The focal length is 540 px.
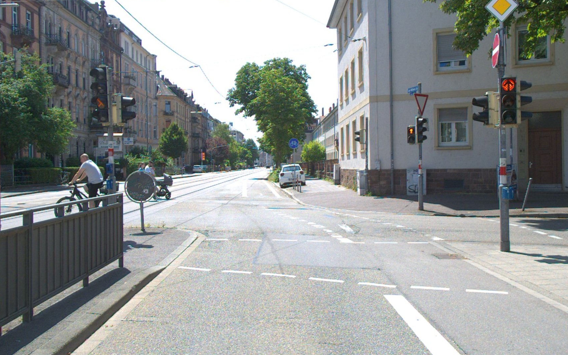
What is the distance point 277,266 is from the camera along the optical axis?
834 centimetres

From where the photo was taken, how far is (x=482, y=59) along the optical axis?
21.6m

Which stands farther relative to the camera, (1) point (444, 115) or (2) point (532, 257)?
(1) point (444, 115)

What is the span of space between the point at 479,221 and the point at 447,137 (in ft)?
30.2

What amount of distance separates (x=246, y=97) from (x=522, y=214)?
4706 centimetres

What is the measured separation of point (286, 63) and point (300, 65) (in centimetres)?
168

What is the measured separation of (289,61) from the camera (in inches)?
2501

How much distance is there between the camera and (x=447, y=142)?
22.4 meters

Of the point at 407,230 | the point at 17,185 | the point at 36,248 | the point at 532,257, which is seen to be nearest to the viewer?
the point at 36,248

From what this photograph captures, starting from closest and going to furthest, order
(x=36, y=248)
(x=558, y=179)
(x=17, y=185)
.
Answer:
(x=36, y=248)
(x=558, y=179)
(x=17, y=185)

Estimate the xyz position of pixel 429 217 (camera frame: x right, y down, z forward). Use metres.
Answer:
(4.21, 1.11, 15.54)

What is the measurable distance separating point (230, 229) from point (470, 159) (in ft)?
42.8

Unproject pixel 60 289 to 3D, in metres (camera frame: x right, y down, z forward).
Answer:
(-2.28, 1.08, 5.47)

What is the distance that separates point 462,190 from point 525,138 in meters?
3.14

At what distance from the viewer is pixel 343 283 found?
7.26m

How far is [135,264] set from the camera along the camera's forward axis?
26.3ft

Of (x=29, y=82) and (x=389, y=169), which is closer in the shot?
(x=389, y=169)

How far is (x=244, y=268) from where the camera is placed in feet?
26.5

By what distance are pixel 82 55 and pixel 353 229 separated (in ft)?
181

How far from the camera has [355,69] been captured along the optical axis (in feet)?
88.7

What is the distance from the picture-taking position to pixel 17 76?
37958mm

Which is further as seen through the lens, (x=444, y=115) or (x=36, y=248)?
(x=444, y=115)

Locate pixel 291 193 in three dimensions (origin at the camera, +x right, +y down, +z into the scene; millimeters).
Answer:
(419, 819, 28443)
